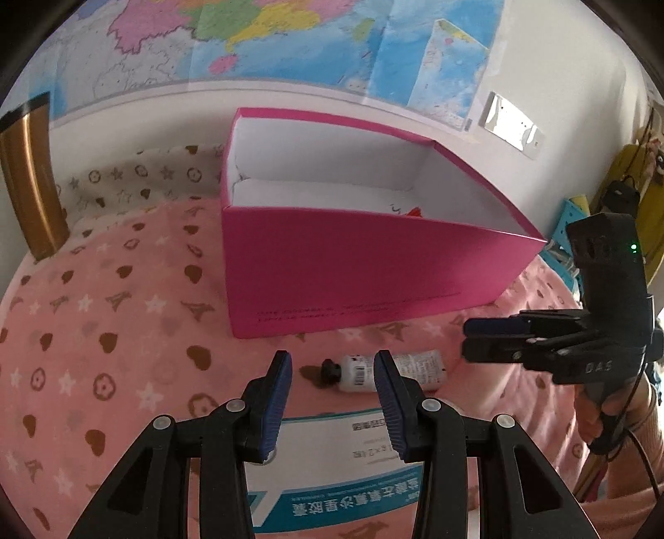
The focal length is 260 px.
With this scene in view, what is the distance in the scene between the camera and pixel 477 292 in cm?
22.6

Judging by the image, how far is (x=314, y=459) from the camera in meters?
0.112

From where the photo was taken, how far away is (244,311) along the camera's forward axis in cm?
14.9

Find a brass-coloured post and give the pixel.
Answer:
(29, 178)

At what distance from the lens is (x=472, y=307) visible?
0.826 ft

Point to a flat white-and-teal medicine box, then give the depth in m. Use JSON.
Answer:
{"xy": [332, 456], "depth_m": 0.115}

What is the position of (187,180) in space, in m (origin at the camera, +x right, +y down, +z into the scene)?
(-0.188, -0.144, 0.270)

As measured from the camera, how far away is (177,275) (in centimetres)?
19.0

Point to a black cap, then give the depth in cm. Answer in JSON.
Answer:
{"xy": [331, 372], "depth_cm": 15.3}

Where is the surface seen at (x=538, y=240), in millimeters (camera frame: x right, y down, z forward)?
(197, -49, 184)

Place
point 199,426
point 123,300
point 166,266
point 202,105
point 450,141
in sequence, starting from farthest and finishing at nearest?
point 450,141
point 202,105
point 166,266
point 123,300
point 199,426

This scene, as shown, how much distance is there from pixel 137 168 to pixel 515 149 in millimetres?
712

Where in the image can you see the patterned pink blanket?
(104,332)

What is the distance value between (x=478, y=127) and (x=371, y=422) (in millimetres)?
518

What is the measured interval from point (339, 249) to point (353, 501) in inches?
5.22

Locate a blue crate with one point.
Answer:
(563, 219)

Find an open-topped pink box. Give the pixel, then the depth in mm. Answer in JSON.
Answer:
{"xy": [353, 265], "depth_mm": 142}

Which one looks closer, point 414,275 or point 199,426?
point 199,426

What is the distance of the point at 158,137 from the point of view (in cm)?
23.6

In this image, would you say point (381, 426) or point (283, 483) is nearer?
point (283, 483)

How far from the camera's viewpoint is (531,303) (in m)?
0.291

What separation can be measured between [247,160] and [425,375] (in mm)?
313

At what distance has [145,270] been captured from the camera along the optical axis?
18.5 cm
